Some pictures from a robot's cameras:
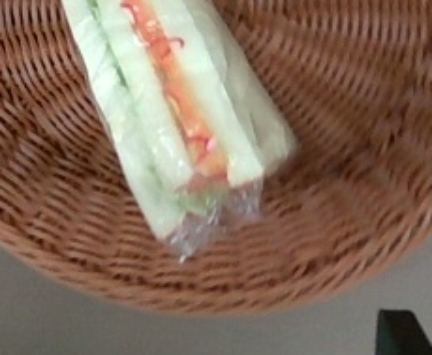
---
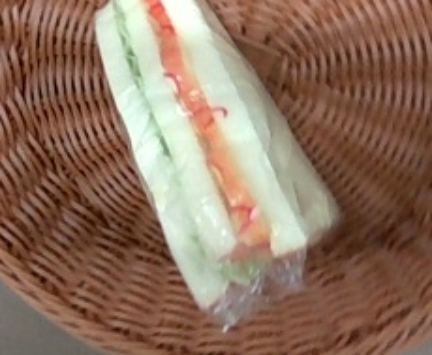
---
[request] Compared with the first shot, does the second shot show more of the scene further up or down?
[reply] up
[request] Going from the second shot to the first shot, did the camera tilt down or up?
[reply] down
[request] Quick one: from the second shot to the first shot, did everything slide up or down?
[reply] up
